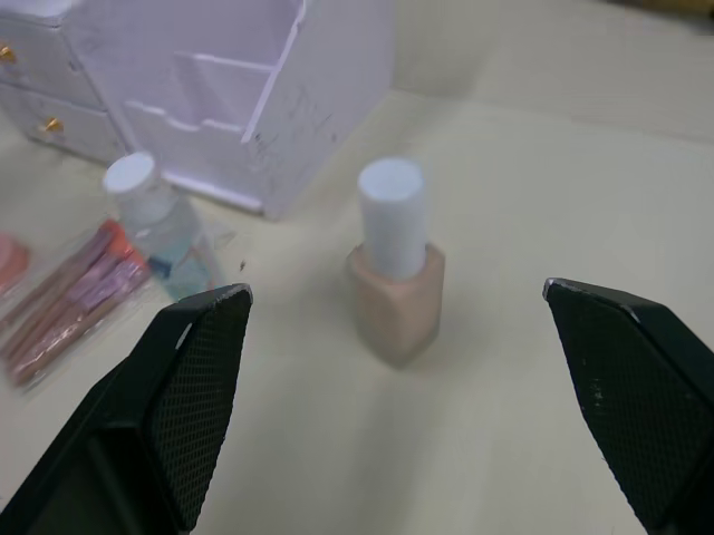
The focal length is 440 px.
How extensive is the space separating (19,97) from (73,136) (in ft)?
0.156

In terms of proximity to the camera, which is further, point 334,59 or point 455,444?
point 334,59

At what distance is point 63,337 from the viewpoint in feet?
0.803

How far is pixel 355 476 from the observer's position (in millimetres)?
188

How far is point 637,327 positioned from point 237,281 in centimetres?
22.5

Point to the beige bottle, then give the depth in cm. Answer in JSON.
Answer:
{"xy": [393, 279], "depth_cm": 18.1}

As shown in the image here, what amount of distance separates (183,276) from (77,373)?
8.5 cm

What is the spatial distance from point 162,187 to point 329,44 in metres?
0.162

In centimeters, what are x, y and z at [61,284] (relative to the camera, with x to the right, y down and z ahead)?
(-18.4, 1.3, 26.9)

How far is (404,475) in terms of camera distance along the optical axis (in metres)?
0.188

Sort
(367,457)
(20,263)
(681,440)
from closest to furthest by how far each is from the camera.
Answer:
(681,440), (367,457), (20,263)

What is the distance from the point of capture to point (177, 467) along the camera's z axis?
0.210ft

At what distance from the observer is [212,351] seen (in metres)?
0.077

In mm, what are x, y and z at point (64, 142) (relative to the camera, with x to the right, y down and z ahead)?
(-241, -100, 356)

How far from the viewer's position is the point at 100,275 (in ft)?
0.889

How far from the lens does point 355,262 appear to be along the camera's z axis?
190 mm

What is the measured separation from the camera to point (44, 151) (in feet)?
1.208

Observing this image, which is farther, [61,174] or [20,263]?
[61,174]
